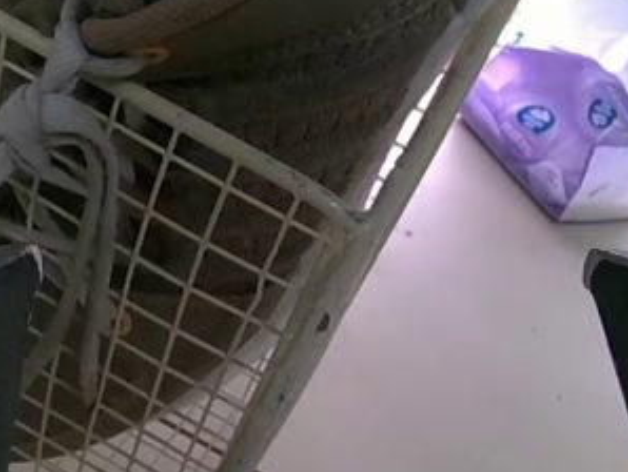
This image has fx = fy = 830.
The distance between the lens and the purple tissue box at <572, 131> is 0.475 m.
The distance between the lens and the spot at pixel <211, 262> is 0.148 m.
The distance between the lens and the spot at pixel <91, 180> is 0.131 m.
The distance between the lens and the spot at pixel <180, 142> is 0.129 m.
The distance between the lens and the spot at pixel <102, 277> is 0.146 m.
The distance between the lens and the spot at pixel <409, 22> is 0.129 m.
